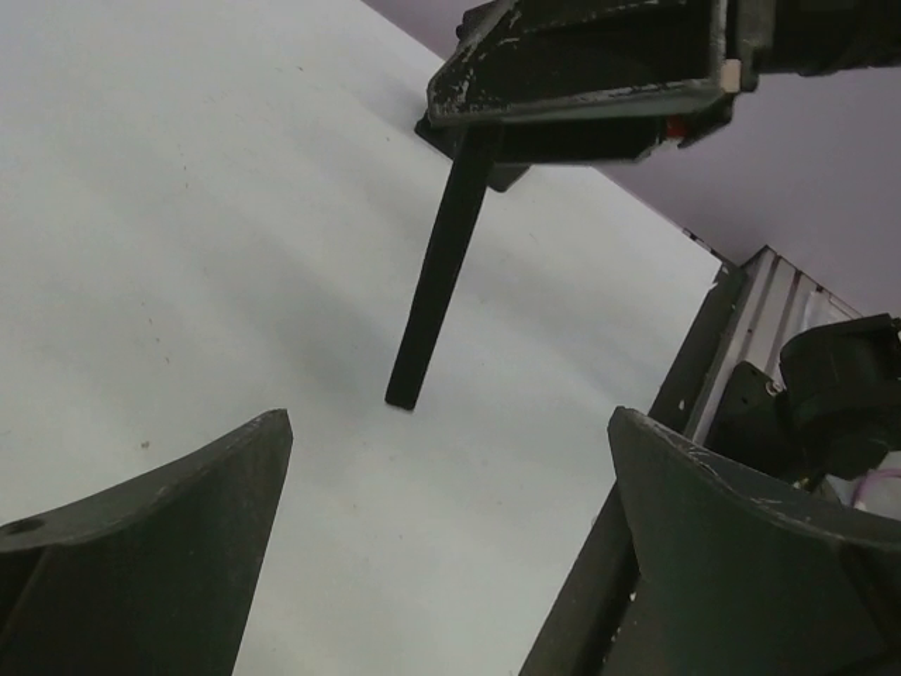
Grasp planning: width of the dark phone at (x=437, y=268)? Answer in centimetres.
1.2 cm

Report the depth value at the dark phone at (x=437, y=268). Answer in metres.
0.184 m

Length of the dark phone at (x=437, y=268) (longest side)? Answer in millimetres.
102 mm

